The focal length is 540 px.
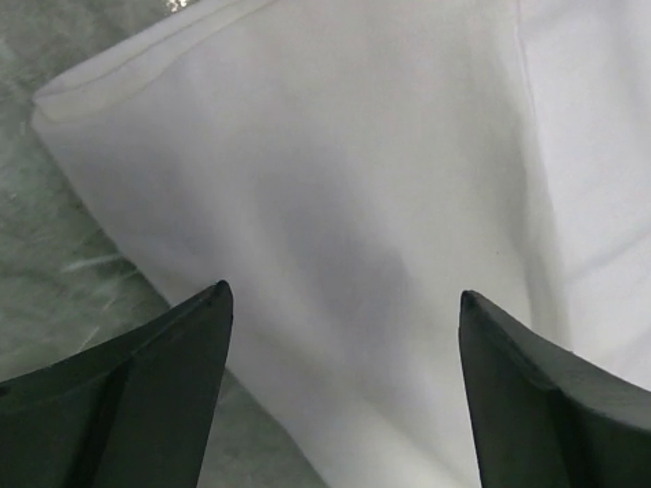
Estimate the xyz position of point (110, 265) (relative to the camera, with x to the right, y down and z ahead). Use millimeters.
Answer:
(-59, 6, 153)

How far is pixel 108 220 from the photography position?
14.8cm

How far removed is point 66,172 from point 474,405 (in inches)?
4.64

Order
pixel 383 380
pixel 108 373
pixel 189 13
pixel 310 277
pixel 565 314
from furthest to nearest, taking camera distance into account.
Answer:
pixel 565 314
pixel 383 380
pixel 310 277
pixel 189 13
pixel 108 373

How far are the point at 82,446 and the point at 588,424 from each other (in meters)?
0.067

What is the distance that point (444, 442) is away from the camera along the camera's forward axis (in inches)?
8.95

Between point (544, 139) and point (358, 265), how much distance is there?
8.4 centimetres

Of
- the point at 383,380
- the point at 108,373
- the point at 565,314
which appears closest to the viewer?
the point at 108,373

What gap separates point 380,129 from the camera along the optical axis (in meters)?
0.167

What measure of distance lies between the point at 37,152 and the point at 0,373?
0.063 metres

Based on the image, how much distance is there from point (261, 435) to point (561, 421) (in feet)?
0.454

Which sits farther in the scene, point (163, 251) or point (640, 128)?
point (640, 128)

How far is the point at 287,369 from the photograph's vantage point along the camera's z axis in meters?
0.185

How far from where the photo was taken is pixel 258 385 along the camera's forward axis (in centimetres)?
18.3

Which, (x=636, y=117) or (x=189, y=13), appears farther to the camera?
(x=636, y=117)

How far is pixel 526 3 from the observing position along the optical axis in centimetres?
17.0

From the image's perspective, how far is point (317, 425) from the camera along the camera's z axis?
0.652 ft

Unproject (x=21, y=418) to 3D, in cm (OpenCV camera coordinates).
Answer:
(-3.5, 2.0, 6.4)

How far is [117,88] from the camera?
138 millimetres

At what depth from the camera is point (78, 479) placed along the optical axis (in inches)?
2.99

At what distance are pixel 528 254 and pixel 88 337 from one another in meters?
0.158

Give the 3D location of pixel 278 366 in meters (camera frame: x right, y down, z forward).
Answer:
(-0.015, 0.041, 0.184)

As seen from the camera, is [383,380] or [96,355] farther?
[383,380]
